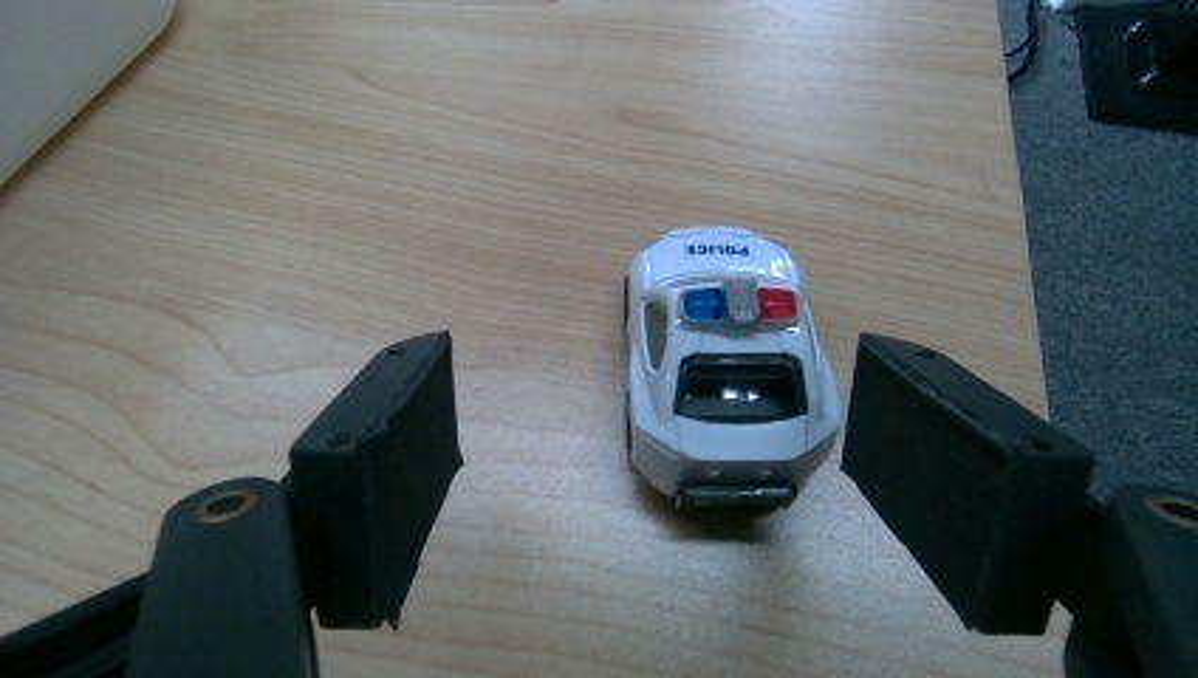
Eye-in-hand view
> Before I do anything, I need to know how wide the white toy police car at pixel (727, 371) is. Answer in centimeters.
about 3.7 centimeters
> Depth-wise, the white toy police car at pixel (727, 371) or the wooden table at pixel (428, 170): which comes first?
the white toy police car
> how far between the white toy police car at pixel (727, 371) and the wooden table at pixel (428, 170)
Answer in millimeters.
about 115 millimeters
